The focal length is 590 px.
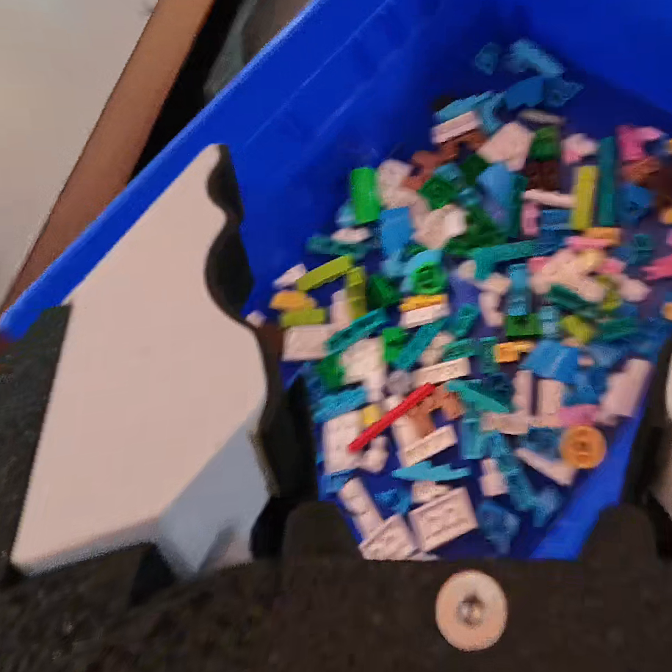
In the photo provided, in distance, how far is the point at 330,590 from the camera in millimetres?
58

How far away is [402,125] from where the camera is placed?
0.312m

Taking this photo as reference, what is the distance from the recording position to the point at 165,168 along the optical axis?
10.15 inches

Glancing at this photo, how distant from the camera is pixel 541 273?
0.265 m

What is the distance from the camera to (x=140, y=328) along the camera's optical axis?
9.1 centimetres

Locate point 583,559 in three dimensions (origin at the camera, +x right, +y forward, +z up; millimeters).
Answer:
(24, 59, -21)

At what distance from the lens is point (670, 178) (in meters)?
0.243

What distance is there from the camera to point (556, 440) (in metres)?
0.253

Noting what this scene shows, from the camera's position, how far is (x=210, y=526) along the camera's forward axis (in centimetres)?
7.5

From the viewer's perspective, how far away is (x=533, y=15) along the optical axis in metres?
0.273
